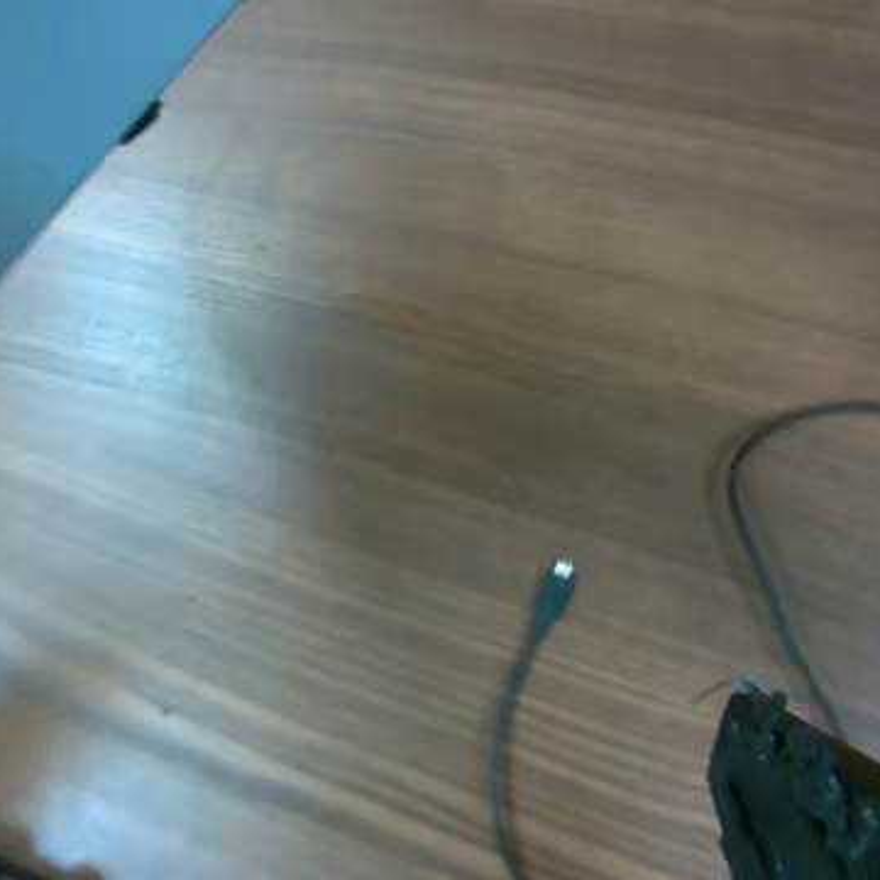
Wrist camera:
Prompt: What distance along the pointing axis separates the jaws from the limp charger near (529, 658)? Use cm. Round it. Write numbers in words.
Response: Twenty-five centimetres

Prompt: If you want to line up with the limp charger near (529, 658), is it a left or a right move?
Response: Right

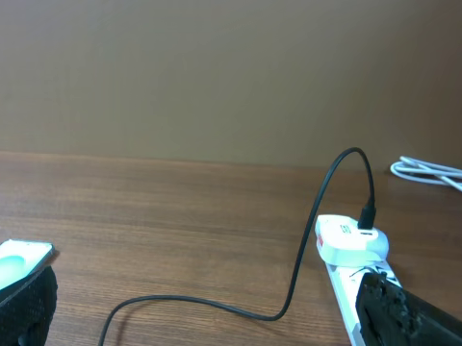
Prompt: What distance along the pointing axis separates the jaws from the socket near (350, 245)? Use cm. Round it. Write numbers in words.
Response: Nineteen centimetres

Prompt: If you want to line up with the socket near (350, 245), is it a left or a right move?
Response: Right

